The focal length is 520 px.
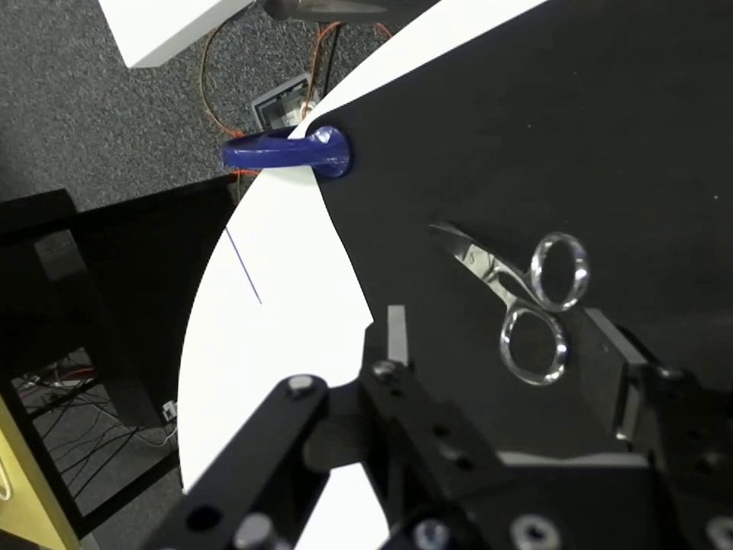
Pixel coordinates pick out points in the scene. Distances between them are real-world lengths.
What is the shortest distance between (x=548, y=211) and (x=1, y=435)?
1.046 meters

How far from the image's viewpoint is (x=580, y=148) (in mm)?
242

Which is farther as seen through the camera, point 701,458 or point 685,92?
point 685,92

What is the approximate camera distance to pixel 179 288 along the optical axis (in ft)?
4.229

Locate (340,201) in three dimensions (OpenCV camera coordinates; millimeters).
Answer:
(-16, -47, 333)

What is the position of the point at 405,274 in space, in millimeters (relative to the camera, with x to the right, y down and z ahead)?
(24, 0, 326)

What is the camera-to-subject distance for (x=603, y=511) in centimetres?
8.0

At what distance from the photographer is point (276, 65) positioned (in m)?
1.236

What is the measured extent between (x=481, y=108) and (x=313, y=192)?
12.8cm

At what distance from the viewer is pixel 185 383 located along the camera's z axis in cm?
52.3

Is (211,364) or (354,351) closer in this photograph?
(354,351)

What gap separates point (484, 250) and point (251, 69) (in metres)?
1.165

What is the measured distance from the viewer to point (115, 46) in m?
1.525

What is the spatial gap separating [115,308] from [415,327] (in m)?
1.019

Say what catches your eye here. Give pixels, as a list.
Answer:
- scissors (492, 273)

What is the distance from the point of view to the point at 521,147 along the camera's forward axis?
0.257 metres

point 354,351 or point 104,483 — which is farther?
point 104,483

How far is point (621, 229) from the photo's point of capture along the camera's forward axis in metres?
0.244
